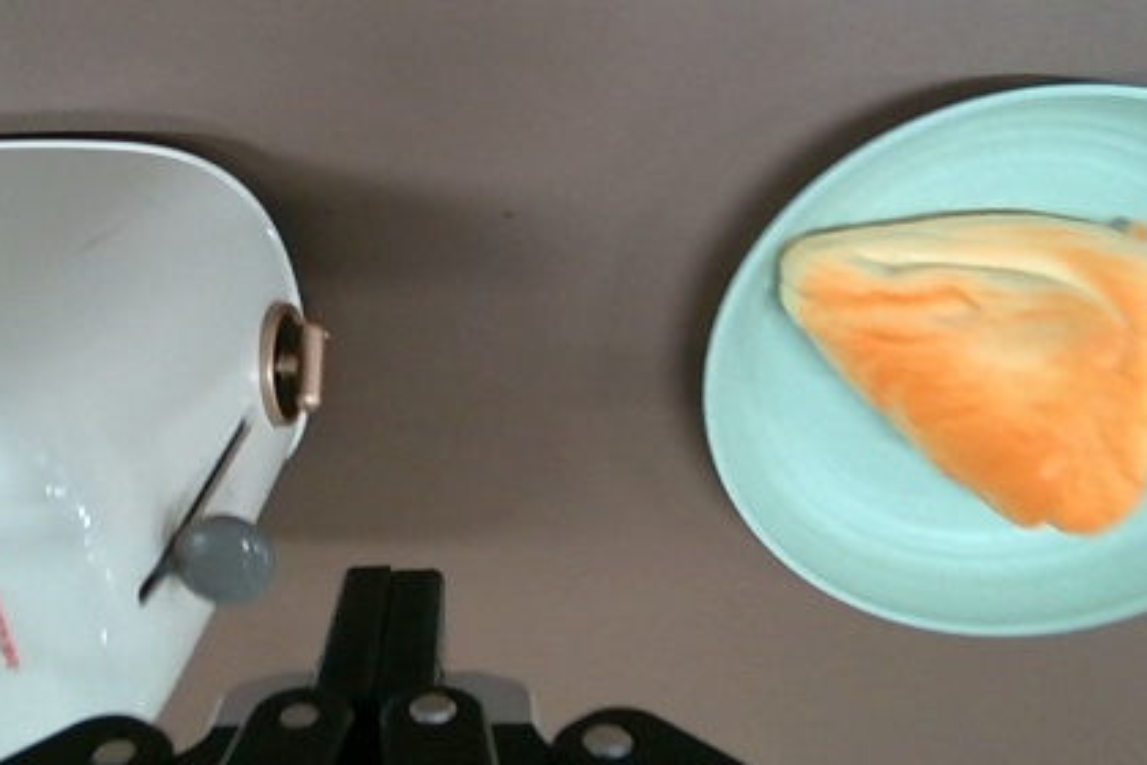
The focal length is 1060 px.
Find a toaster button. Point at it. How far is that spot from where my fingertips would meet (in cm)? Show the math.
Where the fingertips would meet: at (402, 604), depth ≈ 15.5 cm
Toaster button: at (225, 555), depth ≈ 25.0 cm
Forward = object depth - fingertip depth = 25.0 - 15.5 = 9.5 cm
Right of the fingertips ≈ -4.8 cm
Down from the fingertips ≈ 2.1 cm
Straight-line distance = sqrt(forward^2 + right^2 + down^2) = sqrt(9.5^2 + (-4.8)^2 + 2.1^2) = 10.8 cm
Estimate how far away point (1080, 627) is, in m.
0.36
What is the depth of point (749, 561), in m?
0.40
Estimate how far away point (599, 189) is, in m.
0.34
